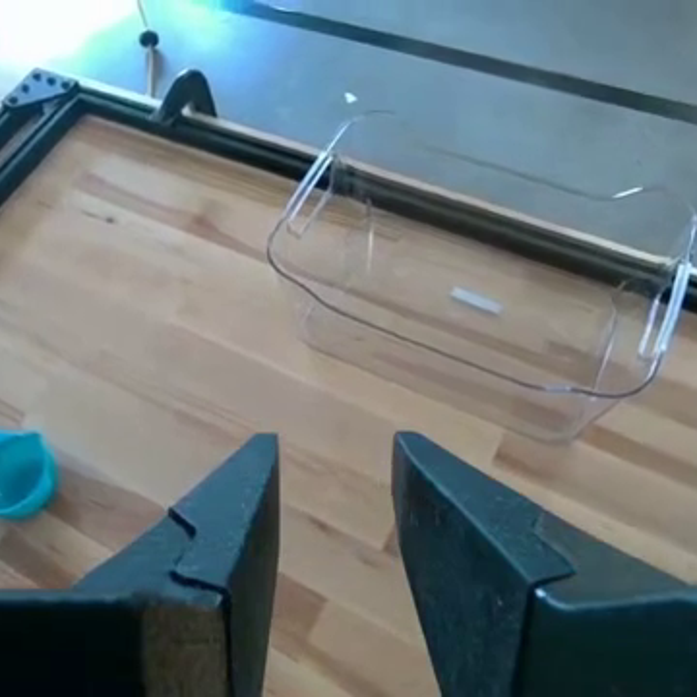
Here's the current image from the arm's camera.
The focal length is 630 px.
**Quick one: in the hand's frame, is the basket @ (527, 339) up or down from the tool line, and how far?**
It's 10.8cm down in the gripper's frame.

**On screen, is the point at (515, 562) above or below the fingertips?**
The point at (515, 562) appears below the fingertips in the photo.

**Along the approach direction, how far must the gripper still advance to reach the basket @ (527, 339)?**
The basket: 36.6cm.

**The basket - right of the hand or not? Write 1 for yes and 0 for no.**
1

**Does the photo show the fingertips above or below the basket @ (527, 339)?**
The fingertips appear below the basket @ (527, 339) in the photo.

